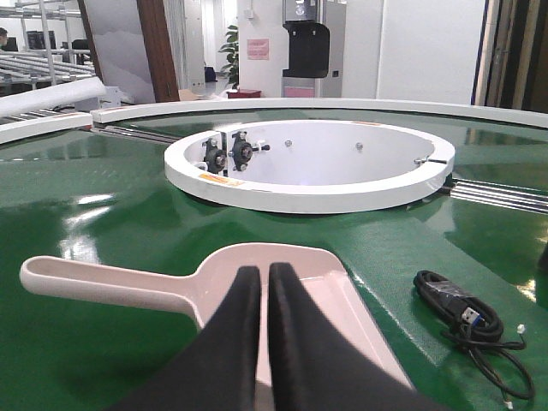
which way to nudge the arm for the handle, left or right
A. right B. left
Answer: B
Quick check: fingertips to the handle, along the approach axis, how far?
A. 15.9 centimetres B. 7.4 centimetres C. 10.8 centimetres D. 5.0 centimetres
Answer: A
